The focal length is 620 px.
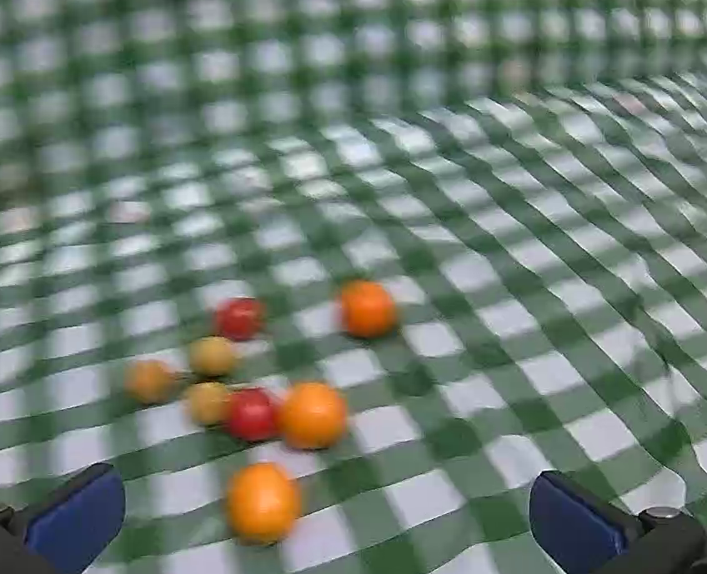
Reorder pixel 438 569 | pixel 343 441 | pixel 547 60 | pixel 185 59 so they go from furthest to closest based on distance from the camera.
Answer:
pixel 547 60, pixel 185 59, pixel 343 441, pixel 438 569

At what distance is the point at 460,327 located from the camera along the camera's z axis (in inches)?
16.70

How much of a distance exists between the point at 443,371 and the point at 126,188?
0.416m

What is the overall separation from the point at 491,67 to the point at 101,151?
0.472m

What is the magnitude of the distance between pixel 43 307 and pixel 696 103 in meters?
0.809

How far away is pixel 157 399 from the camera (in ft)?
1.270

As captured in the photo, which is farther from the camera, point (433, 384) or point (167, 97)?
point (167, 97)

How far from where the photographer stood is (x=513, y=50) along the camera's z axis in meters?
0.731

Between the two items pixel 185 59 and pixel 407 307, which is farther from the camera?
pixel 185 59

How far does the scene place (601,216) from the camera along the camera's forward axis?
20.75 inches

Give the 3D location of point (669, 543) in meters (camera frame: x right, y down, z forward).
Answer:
(0.046, 0.036, 0.076)

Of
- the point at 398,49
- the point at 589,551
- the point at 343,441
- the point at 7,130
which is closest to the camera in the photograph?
the point at 589,551

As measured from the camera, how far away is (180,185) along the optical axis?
0.626 m

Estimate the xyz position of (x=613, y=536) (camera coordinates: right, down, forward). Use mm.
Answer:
(44, 41, 92)

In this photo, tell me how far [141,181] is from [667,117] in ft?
2.047

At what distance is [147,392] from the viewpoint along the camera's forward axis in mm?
382

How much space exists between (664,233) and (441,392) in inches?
10.96

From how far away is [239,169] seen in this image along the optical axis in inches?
25.28

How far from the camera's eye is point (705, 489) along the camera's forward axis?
28.8 centimetres

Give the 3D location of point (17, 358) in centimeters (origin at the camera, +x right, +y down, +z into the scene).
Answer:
(-26.0, 5.3, 43.1)

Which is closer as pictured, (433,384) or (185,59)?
(433,384)

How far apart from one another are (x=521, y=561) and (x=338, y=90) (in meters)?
0.559

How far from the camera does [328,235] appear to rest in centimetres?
52.9
